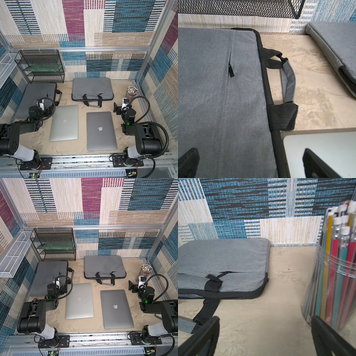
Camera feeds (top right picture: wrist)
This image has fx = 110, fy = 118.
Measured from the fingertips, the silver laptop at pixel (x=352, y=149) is fifteen centimetres away.
